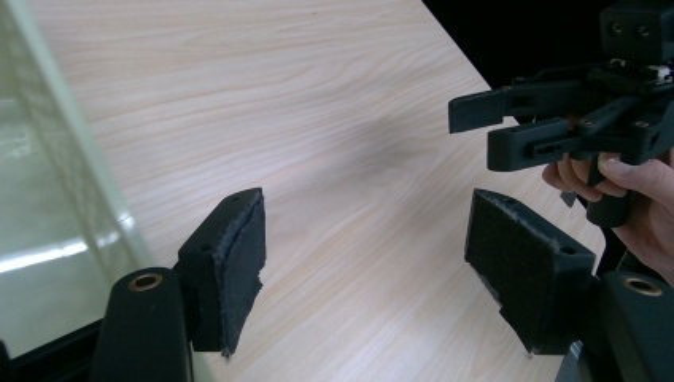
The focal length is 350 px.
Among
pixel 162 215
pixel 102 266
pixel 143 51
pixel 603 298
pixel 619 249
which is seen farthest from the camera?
pixel 619 249

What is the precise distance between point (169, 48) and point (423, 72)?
0.300m

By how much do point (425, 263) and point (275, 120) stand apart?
0.583 feet

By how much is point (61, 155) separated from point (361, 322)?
8.08 inches

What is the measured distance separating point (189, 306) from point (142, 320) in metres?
0.011

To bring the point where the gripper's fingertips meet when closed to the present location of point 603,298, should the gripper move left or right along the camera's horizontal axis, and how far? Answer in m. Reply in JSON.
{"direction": "right", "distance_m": 0.039}

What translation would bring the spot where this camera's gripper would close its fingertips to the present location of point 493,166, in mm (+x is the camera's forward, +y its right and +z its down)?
(78, 77, -21)

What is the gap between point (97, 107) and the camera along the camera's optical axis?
22.6cm

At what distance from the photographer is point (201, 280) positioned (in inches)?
2.61

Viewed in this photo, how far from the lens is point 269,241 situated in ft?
0.790

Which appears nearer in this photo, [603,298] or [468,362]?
[603,298]

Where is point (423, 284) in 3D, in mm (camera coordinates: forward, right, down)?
(289, 72, 78)

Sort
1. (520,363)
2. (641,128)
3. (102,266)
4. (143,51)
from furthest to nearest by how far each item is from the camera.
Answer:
(520,363) > (143,51) > (102,266) > (641,128)

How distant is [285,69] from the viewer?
1.068 ft

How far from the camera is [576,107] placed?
228 mm

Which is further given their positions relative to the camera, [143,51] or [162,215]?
[143,51]

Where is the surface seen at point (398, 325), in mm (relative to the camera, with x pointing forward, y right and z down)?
(259, 46, 101)

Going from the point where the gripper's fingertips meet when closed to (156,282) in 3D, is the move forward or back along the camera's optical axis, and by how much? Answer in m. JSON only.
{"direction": "back", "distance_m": 0.051}

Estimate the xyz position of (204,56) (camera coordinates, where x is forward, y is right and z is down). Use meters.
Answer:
(0.286, -0.111, -0.112)

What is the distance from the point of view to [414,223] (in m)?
0.315

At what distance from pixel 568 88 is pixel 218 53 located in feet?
0.879

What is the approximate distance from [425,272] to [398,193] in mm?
76

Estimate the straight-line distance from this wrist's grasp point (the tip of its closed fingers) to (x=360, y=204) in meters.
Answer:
0.182

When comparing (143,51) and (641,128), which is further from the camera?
(143,51)

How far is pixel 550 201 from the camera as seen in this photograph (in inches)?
17.60

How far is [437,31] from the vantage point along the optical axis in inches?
20.44

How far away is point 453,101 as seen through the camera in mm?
238
